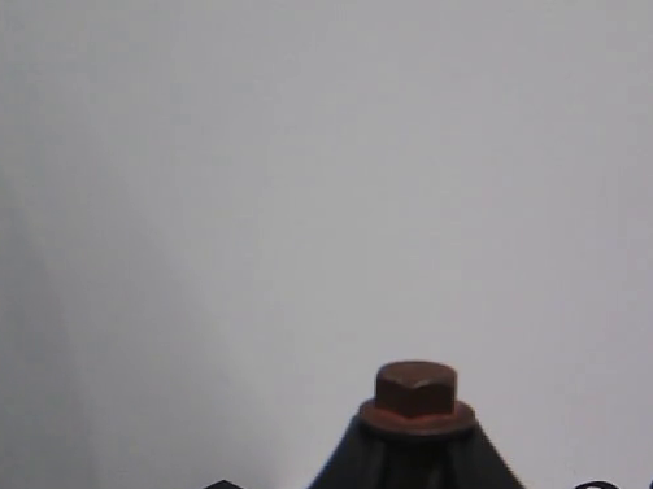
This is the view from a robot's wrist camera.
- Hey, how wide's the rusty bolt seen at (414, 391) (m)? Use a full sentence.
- The real-world width of the rusty bolt seen at (414, 391) is close to 0.014 metres.
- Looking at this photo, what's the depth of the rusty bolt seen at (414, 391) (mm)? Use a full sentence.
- Seen from the camera, the rusty bolt seen at (414, 391) lies at a depth of 104 millimetres.
